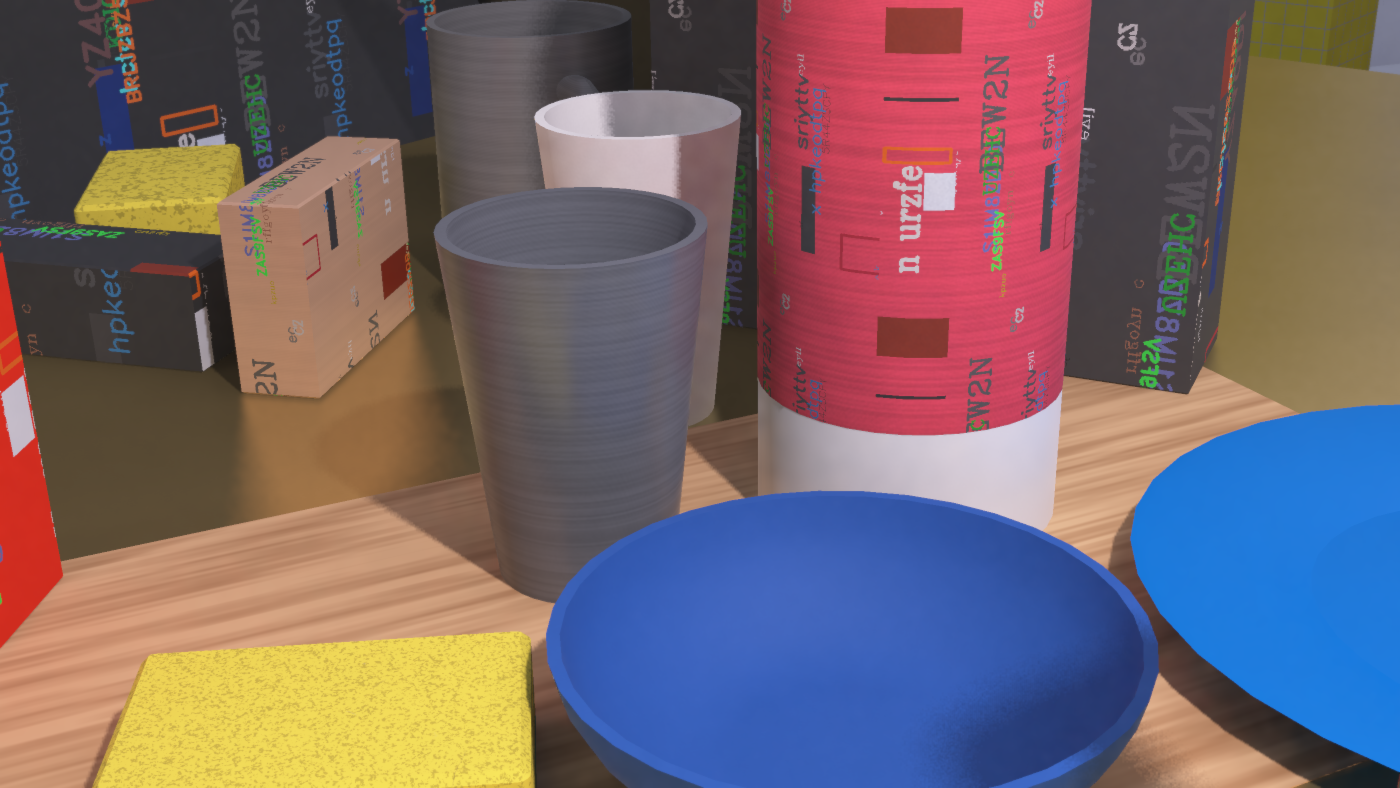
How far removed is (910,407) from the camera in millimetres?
444

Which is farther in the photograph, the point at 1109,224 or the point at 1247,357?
the point at 1247,357

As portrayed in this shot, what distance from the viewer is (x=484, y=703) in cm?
36.0

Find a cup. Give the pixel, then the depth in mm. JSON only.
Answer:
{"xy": [574, 365], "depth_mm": 411}

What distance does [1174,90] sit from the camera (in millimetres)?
534

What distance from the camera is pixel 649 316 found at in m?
0.412

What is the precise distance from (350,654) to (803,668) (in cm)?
10.9

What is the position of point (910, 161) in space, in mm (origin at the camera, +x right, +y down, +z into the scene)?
(53, -58, 418)

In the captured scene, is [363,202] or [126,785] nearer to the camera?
[126,785]

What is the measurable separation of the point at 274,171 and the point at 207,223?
94 mm

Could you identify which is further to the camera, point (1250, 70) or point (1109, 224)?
point (1250, 70)

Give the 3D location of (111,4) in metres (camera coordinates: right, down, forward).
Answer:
(-0.313, -0.207, 0.891)

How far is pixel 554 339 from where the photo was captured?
0.407 m

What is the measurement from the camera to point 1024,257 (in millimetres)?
435

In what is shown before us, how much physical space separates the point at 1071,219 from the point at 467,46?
267mm

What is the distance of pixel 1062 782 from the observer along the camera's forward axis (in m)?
0.316

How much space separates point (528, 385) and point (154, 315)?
0.240 metres

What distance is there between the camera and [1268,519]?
464mm
